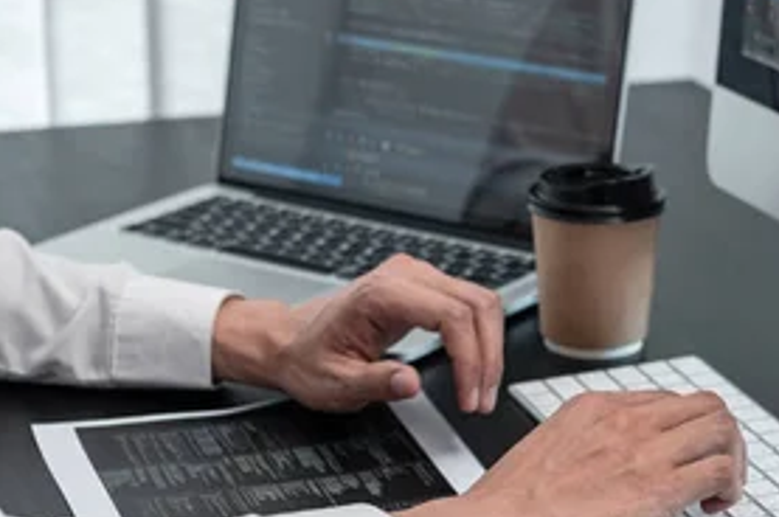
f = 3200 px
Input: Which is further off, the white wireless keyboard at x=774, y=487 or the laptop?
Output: laptop
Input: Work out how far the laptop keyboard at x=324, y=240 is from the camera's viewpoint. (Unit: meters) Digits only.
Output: 2.12
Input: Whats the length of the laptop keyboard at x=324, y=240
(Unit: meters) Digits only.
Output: 0.27
